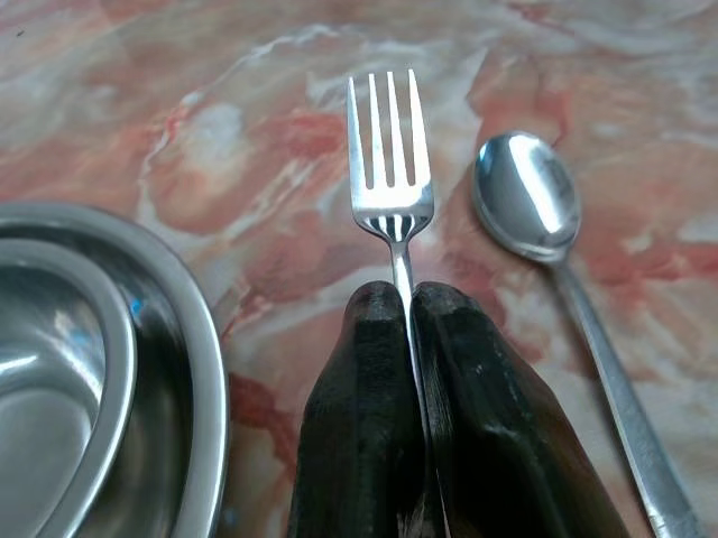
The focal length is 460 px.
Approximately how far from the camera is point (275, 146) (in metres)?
0.233

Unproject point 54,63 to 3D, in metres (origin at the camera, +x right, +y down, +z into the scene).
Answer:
(-0.215, -0.142, 0.317)

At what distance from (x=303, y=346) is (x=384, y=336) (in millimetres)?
93

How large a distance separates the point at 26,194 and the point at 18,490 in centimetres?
15.4

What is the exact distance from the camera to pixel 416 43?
0.927 feet

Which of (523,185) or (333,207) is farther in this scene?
(333,207)

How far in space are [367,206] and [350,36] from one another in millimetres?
216

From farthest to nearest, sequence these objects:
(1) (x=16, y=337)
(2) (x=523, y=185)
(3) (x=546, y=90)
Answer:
(3) (x=546, y=90) > (2) (x=523, y=185) > (1) (x=16, y=337)

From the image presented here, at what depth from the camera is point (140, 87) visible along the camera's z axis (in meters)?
0.283

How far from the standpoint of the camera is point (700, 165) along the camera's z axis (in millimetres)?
196

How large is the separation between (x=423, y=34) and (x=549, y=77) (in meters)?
0.088

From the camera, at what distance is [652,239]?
174 millimetres

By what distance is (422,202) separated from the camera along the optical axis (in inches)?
4.96

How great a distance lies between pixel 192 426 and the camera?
0.348ft

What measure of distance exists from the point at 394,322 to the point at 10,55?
0.403 meters

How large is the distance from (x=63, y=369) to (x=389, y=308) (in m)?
0.135

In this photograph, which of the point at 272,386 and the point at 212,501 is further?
the point at 272,386

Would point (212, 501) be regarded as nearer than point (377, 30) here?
Yes

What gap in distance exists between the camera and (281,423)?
0.478 feet

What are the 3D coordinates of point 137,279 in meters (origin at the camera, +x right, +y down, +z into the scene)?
(-0.066, 0.005, 0.134)

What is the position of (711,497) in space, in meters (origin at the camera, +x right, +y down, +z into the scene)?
(0.094, 0.062, 0.120)

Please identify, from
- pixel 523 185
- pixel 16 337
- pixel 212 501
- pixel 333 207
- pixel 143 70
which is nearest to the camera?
pixel 212 501

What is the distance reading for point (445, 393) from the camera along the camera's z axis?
0.219 feet
